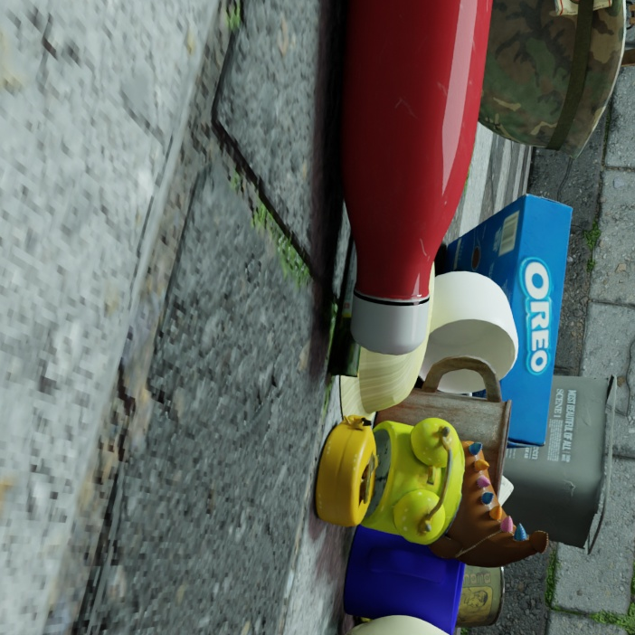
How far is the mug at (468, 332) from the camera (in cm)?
72.8
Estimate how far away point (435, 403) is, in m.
0.637
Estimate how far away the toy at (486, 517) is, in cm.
59.5
